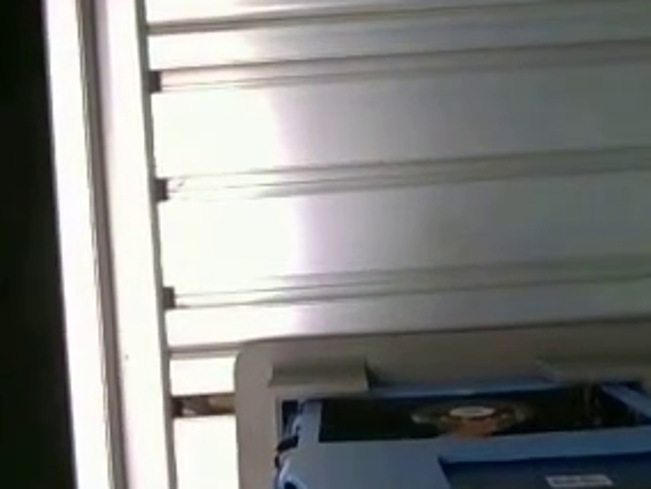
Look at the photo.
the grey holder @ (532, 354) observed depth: 327 mm
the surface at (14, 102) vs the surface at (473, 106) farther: the surface at (14, 102)
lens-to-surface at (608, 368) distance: 314 mm
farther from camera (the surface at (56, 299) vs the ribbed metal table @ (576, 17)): the surface at (56, 299)
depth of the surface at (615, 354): 327 mm
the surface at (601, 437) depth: 223 mm
